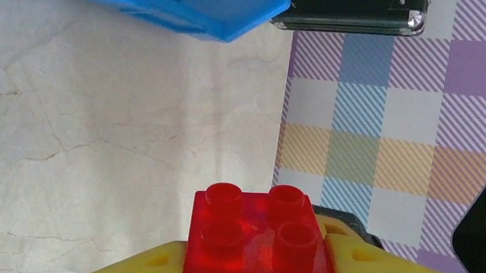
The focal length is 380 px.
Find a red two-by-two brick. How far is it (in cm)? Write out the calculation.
Location: (258, 255)
Endpoints: (184, 265), (332, 265)
Span in pixels = 332 - 184 = 148 px
Physical span: about 2.9 cm
Depth = focal length * physical span / span in pixels = 380 * 2.9 / 148 = 7.4 cm
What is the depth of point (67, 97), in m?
0.281
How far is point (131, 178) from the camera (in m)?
0.355
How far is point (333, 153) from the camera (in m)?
0.701
